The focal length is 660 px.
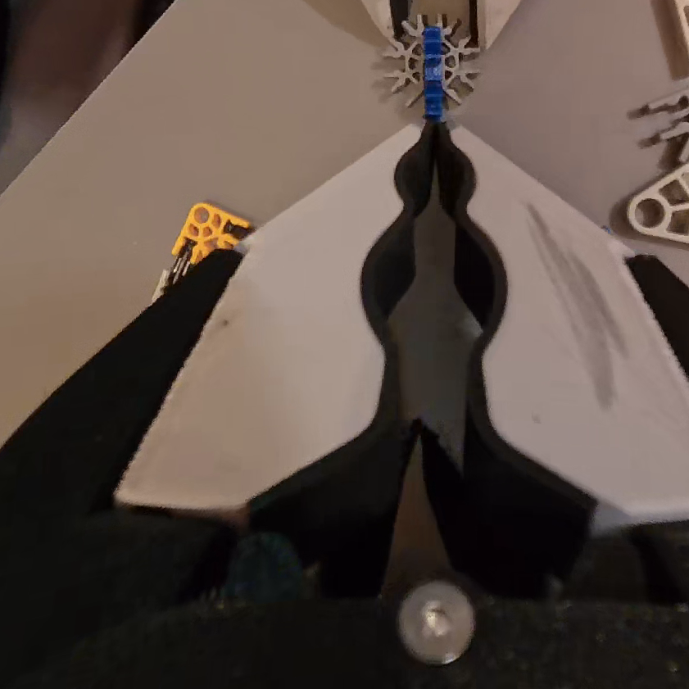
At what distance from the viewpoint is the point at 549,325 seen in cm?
8.2

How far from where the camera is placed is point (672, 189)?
5.35 inches

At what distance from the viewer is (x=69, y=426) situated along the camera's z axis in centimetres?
8.0

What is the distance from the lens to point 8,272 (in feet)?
0.591
